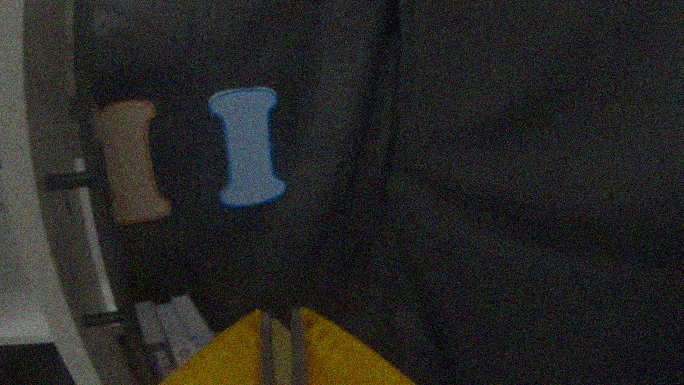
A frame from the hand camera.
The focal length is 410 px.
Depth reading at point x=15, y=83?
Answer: 12.2 cm
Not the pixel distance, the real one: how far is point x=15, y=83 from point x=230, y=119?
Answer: 63.7 cm
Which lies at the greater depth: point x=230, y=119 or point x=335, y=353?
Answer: Point x=230, y=119
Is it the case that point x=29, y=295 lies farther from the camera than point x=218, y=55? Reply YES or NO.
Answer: NO
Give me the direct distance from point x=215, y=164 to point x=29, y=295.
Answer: 46.2 cm
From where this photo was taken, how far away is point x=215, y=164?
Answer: 76.7 cm
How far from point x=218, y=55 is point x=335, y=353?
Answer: 72.6 cm
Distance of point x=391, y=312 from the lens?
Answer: 107.4 cm
